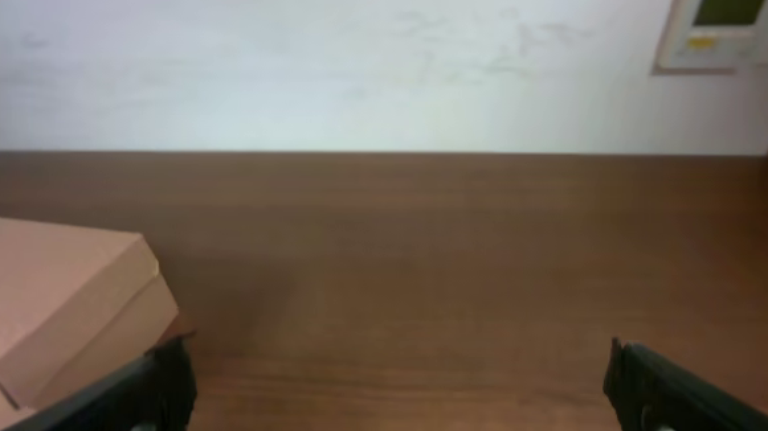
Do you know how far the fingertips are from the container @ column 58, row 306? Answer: 30.6 cm
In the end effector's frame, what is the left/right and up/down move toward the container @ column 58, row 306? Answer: left by 23.6 cm and down by 11.0 cm
